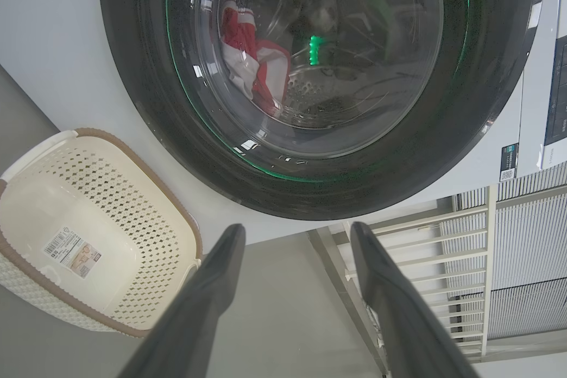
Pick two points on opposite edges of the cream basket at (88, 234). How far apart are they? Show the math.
Real size ≈ 24.5 cm
Endpoints: (35, 305), (143, 162)
Size in the image = √((143 − 35)² + (305 − 162)²) = 179 px
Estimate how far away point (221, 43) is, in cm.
41.6
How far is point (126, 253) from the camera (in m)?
0.518
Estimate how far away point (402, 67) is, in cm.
37.9
